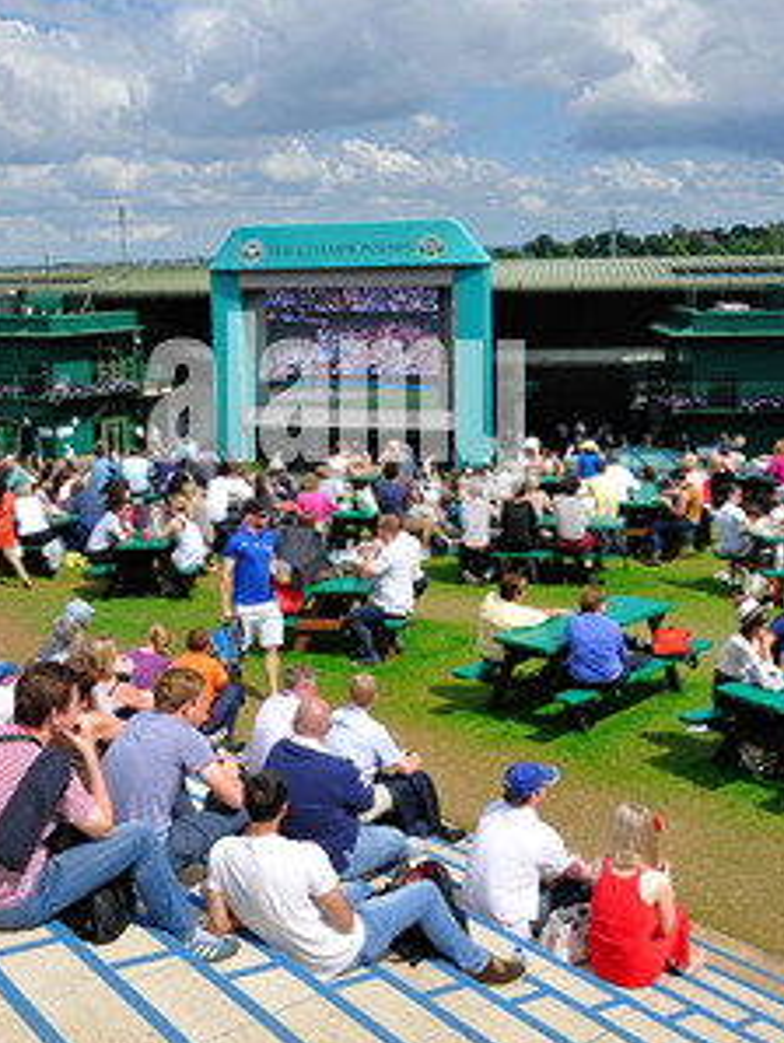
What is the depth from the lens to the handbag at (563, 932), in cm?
602.5
